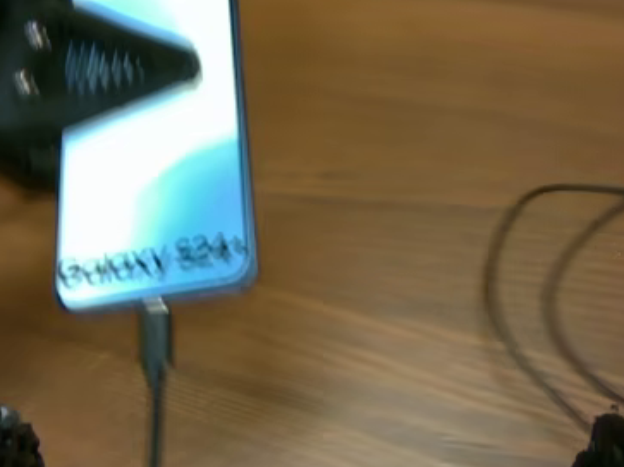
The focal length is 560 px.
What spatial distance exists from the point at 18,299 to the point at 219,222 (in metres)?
0.328

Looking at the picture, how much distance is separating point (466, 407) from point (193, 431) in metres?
0.190

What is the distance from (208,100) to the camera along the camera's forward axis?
216mm

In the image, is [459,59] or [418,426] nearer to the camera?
[418,426]

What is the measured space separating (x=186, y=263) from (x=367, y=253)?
0.261 m

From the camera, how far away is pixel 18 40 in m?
0.204

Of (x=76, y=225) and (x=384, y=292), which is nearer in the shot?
(x=76, y=225)

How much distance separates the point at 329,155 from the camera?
0.498m

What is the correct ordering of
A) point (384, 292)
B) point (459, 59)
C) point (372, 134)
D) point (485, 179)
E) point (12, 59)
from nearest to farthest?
point (12, 59) → point (384, 292) → point (485, 179) → point (372, 134) → point (459, 59)

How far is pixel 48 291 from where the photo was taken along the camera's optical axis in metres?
0.455

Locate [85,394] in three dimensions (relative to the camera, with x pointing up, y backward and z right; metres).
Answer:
(-0.118, -0.409, -0.166)

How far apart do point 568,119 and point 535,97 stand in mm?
37

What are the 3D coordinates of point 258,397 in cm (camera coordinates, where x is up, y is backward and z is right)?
(-11.7, -39.6, -3.8)

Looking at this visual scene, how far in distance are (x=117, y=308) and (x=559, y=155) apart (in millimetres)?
403

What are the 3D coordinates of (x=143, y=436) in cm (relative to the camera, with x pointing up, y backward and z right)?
(-14.2, -39.0, -11.8)

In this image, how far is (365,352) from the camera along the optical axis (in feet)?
1.331

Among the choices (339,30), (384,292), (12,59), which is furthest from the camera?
(339,30)

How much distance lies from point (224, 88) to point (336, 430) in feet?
0.840

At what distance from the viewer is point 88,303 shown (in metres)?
0.204

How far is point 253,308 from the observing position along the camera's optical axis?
1.413ft

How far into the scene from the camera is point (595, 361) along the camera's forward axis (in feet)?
1.270

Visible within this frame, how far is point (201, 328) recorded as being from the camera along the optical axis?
0.426 metres

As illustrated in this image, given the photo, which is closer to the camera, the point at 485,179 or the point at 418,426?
the point at 418,426
